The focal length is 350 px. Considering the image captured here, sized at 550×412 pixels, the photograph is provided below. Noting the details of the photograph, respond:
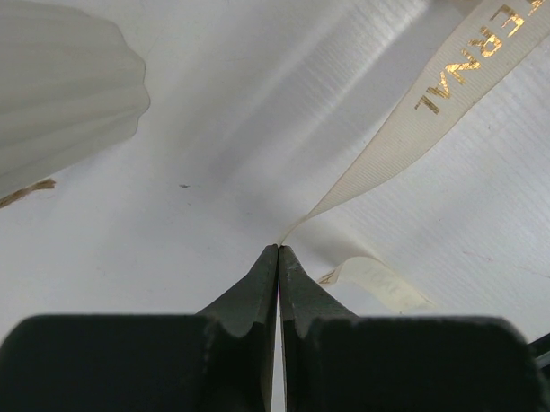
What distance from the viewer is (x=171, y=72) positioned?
8.28 inches

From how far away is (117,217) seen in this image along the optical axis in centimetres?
26.4

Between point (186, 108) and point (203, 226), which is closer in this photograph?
point (186, 108)

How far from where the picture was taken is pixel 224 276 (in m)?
0.272

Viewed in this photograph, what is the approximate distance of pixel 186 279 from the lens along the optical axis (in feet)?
0.918

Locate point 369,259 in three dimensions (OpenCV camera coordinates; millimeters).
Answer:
(67, 38, 246)

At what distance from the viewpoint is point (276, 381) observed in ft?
0.273

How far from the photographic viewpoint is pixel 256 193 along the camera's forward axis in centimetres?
23.7

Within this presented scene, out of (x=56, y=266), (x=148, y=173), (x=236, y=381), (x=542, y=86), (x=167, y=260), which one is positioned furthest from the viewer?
(x=56, y=266)

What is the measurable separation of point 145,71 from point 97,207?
0.361 ft

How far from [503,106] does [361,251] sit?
0.121 m

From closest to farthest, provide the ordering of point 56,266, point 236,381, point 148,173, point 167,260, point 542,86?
point 236,381, point 542,86, point 148,173, point 167,260, point 56,266

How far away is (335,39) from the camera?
189 mm

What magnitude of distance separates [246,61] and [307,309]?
0.535 ft

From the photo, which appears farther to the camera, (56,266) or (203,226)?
(56,266)

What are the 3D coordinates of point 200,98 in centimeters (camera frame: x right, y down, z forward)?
(-4.5, -6.5, 21.5)

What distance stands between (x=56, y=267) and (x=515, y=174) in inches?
13.65

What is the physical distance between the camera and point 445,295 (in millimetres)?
249

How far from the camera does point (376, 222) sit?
23.2 centimetres

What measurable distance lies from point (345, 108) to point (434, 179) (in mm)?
71

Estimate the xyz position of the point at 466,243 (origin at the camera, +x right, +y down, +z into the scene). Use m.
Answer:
(0.127, 0.025, 0.229)

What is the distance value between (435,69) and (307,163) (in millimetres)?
87

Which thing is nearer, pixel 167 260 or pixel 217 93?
pixel 217 93
